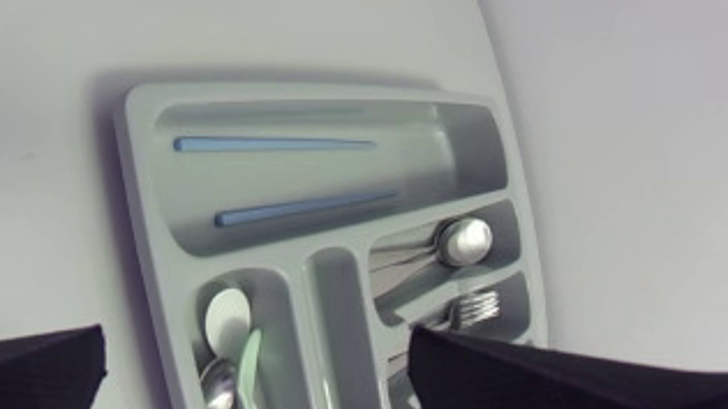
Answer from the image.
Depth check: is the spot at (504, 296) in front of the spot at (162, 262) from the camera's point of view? No.
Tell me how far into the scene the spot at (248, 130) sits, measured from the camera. It's roughly 11.8in from the lens.
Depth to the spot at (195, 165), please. Its depth is about 10.6in.
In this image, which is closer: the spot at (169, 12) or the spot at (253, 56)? Pretty sure it's the spot at (169, 12).
